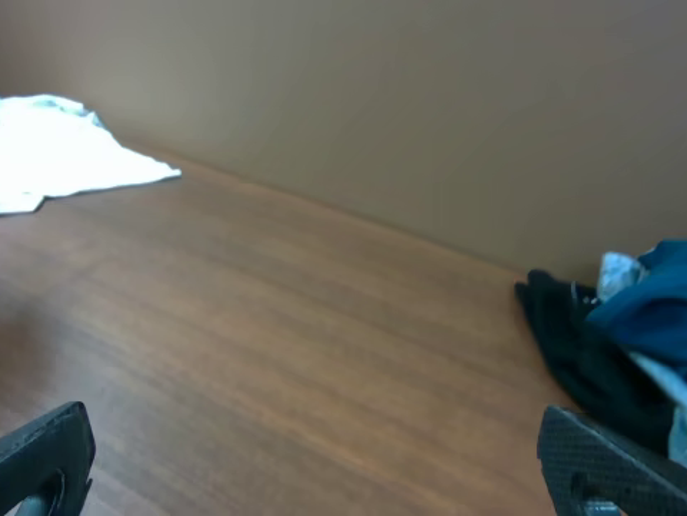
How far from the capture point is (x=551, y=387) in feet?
1.337

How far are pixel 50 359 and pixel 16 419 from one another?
54 millimetres

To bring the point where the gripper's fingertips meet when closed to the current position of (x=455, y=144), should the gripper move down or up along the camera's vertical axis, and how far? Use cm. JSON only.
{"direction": "up", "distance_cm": 17.1}

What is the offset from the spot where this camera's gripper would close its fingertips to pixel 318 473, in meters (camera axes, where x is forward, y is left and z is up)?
(0.191, 0.012, -0.099)

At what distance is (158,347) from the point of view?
1.161 feet

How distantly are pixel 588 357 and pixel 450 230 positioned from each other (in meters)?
0.259

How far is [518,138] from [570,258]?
0.160 m

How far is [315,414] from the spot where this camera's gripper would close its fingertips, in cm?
24.5

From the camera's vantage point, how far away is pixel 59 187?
0.543 meters

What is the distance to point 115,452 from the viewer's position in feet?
0.885

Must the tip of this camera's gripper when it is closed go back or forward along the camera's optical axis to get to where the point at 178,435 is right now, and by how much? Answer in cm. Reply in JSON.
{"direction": "forward", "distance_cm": 19.5}

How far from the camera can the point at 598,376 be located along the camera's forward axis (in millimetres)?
375

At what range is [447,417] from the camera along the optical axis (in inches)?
13.82

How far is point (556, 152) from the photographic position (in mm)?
526

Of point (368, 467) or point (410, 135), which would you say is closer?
point (368, 467)

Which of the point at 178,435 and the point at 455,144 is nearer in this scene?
the point at 178,435

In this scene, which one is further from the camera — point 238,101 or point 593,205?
point 238,101

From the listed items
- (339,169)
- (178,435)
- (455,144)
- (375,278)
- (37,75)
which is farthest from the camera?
(37,75)

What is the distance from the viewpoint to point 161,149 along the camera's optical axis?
0.734 metres

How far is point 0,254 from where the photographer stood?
1.362 feet

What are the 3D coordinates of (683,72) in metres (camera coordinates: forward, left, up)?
(0.455, -0.327, 0.179)

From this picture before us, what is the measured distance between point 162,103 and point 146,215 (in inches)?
9.86

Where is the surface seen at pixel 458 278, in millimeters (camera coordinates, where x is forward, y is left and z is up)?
(551, -135, -24)

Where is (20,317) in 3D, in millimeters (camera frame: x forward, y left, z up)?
(349, 251, -46)

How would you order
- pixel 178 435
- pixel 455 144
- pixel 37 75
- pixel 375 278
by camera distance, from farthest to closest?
pixel 37 75
pixel 455 144
pixel 375 278
pixel 178 435

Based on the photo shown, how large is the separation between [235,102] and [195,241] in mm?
249

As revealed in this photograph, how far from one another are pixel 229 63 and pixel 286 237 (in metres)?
0.267
